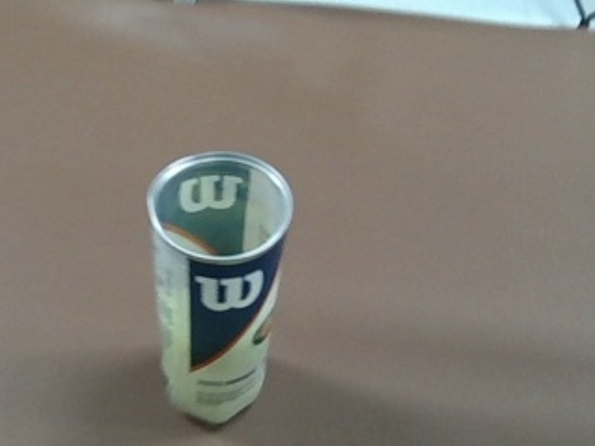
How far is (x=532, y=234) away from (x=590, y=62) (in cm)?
27.4

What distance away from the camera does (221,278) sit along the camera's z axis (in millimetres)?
374

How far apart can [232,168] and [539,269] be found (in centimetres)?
35.1

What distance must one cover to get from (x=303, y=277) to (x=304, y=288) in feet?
0.04

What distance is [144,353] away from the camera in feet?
1.80

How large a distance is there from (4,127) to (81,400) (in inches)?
12.11

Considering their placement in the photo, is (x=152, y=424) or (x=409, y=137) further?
(x=409, y=137)

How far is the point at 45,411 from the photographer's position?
0.51 meters

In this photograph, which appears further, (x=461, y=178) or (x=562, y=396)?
(x=461, y=178)

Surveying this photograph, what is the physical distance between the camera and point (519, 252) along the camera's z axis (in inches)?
25.90

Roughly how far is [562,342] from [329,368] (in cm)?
19.1

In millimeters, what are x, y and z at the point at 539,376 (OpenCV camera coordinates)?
(185, 119, 580)

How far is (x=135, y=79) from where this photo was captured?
2.454ft

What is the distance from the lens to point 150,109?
722mm

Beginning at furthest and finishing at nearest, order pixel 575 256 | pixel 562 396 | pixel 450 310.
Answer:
pixel 575 256 > pixel 450 310 > pixel 562 396

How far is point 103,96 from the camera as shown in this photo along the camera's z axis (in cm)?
72.7

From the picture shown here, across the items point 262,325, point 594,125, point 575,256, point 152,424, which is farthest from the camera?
point 594,125

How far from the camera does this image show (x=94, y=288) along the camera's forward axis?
1.903 feet

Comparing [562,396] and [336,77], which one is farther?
[336,77]

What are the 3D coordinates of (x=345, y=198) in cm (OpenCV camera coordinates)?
(4.3, -2.2, 67.5)

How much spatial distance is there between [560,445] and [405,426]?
11.2 centimetres

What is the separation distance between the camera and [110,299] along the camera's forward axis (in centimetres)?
57.5

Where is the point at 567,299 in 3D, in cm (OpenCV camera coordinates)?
(22.3, 6.4, 63.1)
